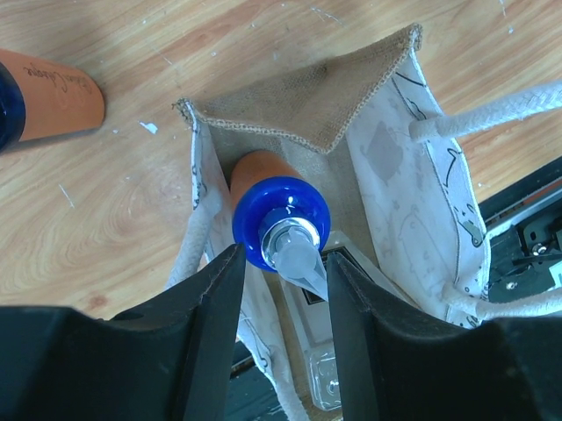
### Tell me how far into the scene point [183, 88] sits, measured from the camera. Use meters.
0.284 meters.

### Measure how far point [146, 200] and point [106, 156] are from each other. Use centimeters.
4.9 centimeters.

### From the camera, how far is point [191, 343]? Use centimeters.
7.2 centimeters.

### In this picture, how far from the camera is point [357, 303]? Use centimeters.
8.7 centimeters.

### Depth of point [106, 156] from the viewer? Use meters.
0.289 meters.

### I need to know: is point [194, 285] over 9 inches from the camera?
No.

